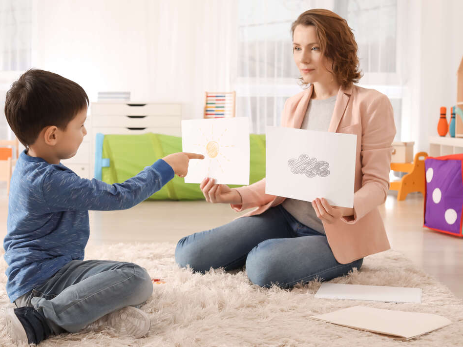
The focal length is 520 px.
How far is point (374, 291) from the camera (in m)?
1.395
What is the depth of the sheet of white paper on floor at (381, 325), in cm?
116.6
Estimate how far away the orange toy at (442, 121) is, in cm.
317.6
